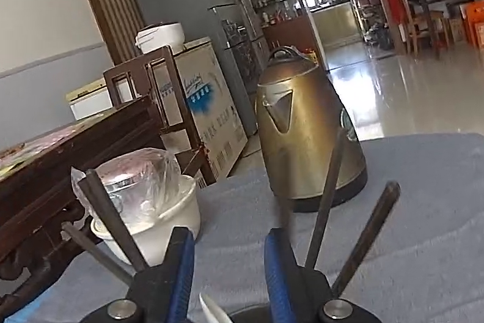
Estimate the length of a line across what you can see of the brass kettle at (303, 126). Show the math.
Physical size ≈ 12.5 cm
Edge pixels: (259, 139), (348, 115)
Size in pixels = √((348 − 259)² + (139 − 115)²) = 92 px
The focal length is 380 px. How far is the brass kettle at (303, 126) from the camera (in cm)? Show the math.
Depth = focal length × physical size / size in pixels = 380 × 12.5 / 92 = 51.6 cm
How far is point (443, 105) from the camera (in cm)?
208.9
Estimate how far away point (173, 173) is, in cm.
52.1
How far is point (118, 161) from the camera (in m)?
0.530
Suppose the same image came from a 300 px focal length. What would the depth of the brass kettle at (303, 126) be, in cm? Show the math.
Depth = focal length × physical size / size in pixels = 300 × 12.5 / 92 = 40.8 cm
